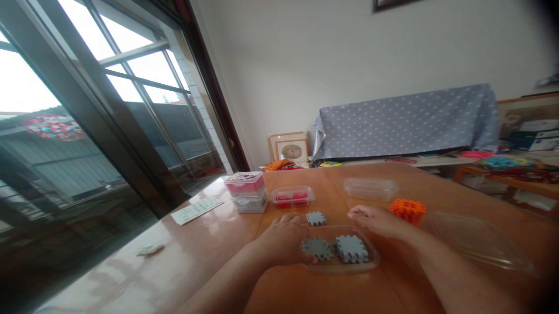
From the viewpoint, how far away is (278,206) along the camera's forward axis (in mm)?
534

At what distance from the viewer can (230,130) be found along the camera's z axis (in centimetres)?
150.7

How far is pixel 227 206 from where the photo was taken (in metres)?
0.62

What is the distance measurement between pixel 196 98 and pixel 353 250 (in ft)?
6.19

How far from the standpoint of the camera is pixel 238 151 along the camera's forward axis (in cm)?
163.0

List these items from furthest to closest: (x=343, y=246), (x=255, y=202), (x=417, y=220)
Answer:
1. (x=255, y=202)
2. (x=417, y=220)
3. (x=343, y=246)

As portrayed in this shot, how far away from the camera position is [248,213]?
0.53m

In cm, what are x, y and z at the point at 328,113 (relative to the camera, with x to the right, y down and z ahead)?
(44.0, -58.9, 128.4)

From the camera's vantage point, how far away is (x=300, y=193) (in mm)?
560

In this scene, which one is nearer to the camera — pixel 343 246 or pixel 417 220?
pixel 343 246

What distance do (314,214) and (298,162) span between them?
3.885 feet

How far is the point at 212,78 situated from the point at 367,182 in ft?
5.33

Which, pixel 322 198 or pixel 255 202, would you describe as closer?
pixel 255 202

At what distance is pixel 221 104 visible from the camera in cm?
138.3

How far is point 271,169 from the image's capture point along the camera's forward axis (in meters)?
1.55

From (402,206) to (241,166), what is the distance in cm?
154.8

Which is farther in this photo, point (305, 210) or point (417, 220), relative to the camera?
point (305, 210)

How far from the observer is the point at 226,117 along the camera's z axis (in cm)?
144.2

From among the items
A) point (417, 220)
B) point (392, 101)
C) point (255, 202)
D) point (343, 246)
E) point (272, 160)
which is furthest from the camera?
point (272, 160)

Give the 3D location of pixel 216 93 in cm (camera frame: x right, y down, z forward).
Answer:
(-60.9, -84.5, 131.6)

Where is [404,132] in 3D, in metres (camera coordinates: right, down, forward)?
(1.166, -0.361, 1.316)

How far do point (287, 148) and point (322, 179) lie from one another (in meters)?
1.04

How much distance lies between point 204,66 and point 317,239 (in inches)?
69.64
